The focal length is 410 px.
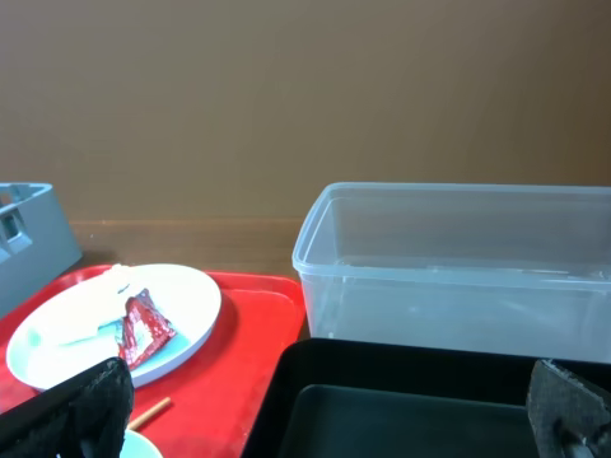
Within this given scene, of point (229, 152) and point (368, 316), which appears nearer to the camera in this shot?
point (368, 316)

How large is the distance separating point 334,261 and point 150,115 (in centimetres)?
34.8

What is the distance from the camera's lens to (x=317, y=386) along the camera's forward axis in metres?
0.328

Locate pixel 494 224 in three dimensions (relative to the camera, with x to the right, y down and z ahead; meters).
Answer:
(0.202, -0.005, 0.428)

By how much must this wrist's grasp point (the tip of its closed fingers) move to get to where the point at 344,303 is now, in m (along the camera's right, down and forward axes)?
(0.024, 0.022, 0.219)

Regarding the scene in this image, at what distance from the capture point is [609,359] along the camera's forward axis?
0.294 metres

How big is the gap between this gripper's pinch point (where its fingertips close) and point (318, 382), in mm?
250

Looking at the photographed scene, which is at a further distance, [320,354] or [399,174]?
[399,174]

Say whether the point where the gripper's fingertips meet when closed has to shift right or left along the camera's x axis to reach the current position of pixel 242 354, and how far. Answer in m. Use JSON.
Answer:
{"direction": "left", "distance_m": 0.061}

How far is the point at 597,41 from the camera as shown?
1.581ft

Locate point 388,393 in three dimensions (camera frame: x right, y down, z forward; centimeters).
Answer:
(6.5, 12.8, 31.6)

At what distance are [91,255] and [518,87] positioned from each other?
23.95 inches

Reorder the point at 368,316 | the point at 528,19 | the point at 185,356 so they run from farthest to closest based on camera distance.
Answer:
the point at 528,19
the point at 185,356
the point at 368,316

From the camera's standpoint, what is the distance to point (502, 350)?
30.9cm

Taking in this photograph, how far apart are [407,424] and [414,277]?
10.6cm

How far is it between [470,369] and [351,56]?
0.405 metres

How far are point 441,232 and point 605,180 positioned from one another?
0.302m

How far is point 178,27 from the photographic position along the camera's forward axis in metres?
0.539

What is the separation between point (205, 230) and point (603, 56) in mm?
575

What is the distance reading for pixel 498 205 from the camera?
1.359 feet

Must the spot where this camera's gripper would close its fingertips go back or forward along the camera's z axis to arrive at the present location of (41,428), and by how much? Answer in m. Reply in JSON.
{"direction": "back", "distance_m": 0.026}

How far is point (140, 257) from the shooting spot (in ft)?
1.814

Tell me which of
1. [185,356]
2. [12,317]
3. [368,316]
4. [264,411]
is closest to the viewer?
[264,411]

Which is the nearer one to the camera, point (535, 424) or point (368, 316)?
point (535, 424)

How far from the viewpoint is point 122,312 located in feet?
1.332

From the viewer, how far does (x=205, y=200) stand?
0.647 metres

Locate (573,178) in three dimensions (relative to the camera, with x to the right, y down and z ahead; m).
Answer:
(0.379, -0.071, 0.560)
